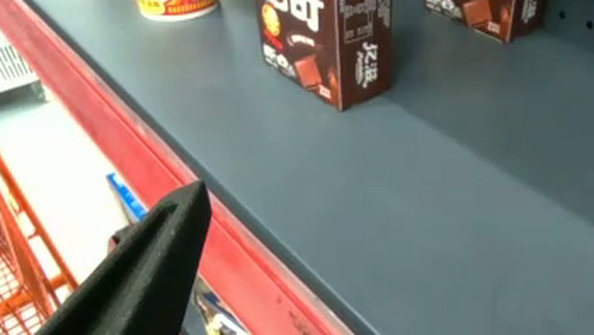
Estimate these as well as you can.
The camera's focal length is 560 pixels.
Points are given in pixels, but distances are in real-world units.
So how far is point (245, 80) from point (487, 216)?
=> ~20.5 centimetres
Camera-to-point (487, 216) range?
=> ~28.5 centimetres
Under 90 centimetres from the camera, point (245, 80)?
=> Yep
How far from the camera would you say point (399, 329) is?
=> ~24.3 centimetres
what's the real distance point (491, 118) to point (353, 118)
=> ~8.9 centimetres
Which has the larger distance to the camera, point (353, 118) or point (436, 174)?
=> Point (353, 118)
